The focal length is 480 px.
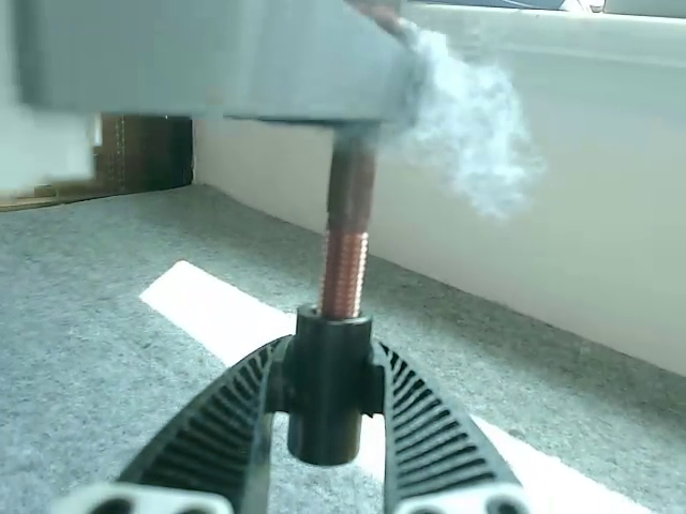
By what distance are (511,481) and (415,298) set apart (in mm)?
418

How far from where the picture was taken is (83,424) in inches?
11.52

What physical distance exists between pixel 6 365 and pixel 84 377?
56mm

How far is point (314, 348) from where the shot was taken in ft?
0.369

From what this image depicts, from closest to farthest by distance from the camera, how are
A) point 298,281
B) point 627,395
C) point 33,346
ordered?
point 33,346
point 627,395
point 298,281

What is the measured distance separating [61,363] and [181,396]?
0.094 m

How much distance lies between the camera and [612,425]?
1.136 feet

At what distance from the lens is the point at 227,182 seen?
0.728 meters

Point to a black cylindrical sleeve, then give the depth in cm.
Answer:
[324,391], 11.3 cm

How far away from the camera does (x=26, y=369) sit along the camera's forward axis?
33.2cm

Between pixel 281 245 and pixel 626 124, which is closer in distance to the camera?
pixel 626 124

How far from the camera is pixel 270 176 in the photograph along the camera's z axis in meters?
0.668

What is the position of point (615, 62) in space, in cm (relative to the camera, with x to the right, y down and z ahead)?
(20.8, -15.6, 38.8)

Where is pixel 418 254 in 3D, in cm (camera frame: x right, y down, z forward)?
(7.2, -0.4, 55.1)

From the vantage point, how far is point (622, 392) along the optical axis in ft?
1.260

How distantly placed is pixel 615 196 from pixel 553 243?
67mm

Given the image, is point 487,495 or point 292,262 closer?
point 487,495

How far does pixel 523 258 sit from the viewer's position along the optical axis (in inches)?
18.80
